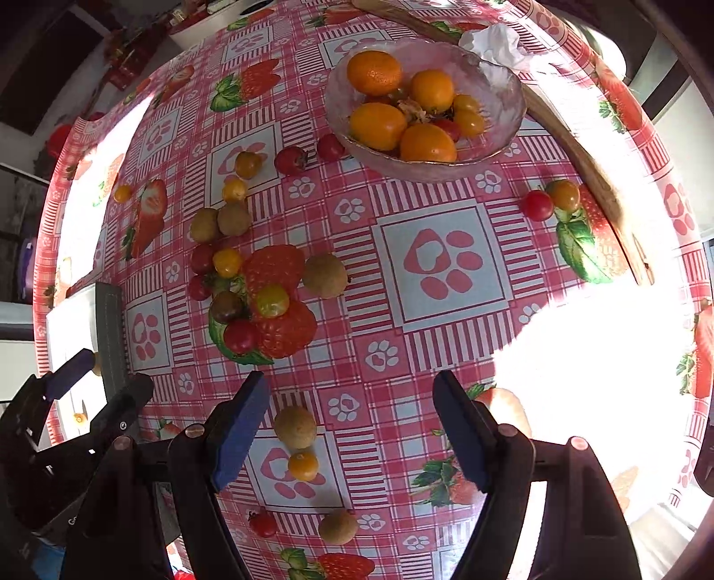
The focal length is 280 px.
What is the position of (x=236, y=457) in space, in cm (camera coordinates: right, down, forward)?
(-3.6, 4.9, 7.3)

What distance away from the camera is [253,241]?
0.185 meters

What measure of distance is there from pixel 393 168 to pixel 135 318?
25.4 centimetres

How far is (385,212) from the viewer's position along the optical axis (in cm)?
16.8

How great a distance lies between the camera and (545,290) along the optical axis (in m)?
0.143

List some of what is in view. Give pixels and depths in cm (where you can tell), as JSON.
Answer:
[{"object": "small orange tomato", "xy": [302, 465], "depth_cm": 15.0}, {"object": "worktop", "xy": [446, 263], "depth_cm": 15.8}, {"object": "brownish round fruit", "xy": [295, 426], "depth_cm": 14.7}, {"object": "glass bowl", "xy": [500, 147]}]

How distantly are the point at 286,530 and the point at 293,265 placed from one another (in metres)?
0.209

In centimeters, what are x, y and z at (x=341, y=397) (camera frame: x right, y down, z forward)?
(-0.6, 5.7, 16.4)

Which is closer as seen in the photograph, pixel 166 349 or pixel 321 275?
pixel 321 275

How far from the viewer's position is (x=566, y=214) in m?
0.143

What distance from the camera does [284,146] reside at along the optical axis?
0.617ft

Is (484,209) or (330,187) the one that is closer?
(484,209)

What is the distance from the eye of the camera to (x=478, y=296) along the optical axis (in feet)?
0.501

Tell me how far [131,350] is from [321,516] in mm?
229

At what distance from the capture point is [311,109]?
0.188m

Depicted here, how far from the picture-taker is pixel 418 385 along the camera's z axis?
156 mm
